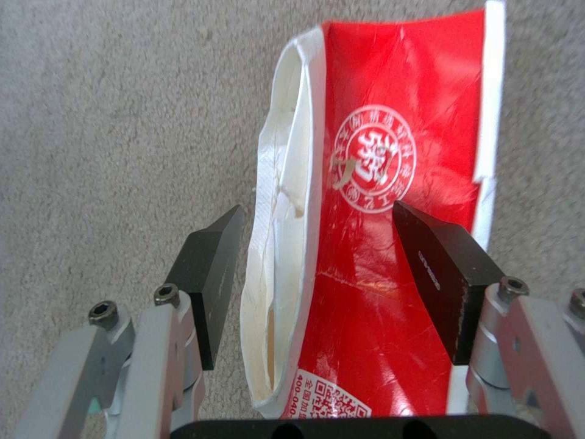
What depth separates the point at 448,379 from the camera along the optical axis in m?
0.125

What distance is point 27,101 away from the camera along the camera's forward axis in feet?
0.761

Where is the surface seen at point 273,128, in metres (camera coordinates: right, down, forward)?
(-0.010, -0.035, 0.149)

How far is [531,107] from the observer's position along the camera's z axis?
13.0 centimetres

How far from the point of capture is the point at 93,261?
200 mm

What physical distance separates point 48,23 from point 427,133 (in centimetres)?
28.7

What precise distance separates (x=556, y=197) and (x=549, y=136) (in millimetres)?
20

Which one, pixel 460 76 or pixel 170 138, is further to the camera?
pixel 170 138

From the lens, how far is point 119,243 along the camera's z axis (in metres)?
0.195

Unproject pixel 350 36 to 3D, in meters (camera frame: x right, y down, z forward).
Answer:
(0.028, -0.069, 0.147)

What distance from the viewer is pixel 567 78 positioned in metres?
0.127

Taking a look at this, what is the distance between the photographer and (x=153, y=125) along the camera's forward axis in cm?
19.3

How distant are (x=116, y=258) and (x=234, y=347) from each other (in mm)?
96

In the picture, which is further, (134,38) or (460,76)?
(134,38)

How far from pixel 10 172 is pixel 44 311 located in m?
0.093

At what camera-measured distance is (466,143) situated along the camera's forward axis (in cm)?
13.0

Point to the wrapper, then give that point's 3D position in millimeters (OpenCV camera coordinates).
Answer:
[378, 243], at (41, 9, 142)

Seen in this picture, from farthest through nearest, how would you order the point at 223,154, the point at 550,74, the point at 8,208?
the point at 8,208
the point at 223,154
the point at 550,74
